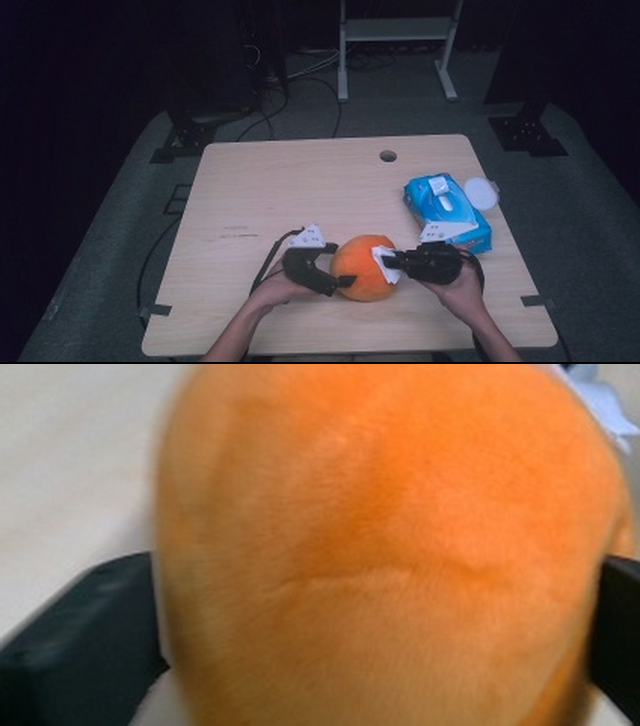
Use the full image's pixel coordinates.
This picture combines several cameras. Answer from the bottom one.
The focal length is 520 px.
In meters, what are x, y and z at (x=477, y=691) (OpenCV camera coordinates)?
(0.026, 0.024, 0.085)

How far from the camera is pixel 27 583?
167 millimetres

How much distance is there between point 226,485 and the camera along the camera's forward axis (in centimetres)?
8.2

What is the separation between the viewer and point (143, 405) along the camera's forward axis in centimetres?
23.6

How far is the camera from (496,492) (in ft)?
0.264

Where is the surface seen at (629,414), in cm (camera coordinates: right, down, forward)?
(20.3, -8.5, 33.3)

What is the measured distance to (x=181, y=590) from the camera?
8.2cm

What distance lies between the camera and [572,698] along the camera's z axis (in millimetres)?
88

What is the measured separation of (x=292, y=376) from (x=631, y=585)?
0.063m

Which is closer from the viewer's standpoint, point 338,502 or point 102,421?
point 338,502

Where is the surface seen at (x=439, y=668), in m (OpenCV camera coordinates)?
(0.019, 0.019, 0.081)

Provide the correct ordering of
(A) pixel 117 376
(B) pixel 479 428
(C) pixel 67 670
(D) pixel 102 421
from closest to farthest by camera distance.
(C) pixel 67 670 < (B) pixel 479 428 < (D) pixel 102 421 < (A) pixel 117 376

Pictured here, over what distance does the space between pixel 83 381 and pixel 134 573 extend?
0.193 m

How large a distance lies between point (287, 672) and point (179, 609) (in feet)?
0.069

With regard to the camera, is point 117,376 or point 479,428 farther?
point 117,376

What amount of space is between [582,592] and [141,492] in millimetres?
165

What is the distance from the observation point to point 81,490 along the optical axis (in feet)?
0.644

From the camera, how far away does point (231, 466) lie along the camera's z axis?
8.3 cm

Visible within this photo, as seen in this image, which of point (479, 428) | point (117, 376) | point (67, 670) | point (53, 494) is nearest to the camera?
point (67, 670)

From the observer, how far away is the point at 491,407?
0.083m

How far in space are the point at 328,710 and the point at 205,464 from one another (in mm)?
42

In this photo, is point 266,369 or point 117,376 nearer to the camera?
point 266,369

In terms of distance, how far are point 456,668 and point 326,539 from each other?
3.0 centimetres
